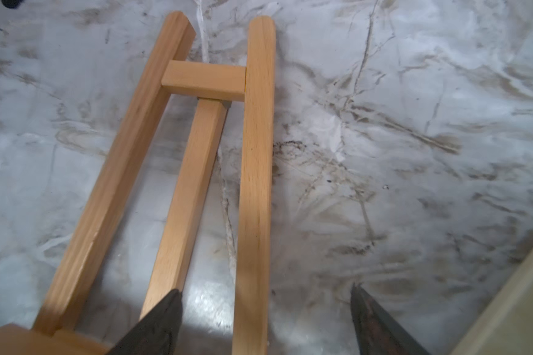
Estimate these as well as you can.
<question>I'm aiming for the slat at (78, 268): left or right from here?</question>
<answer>Left</answer>
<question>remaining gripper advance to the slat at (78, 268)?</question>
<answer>35 millimeters</answer>
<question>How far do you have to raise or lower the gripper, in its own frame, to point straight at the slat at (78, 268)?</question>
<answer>Down: 21 millimeters</answer>
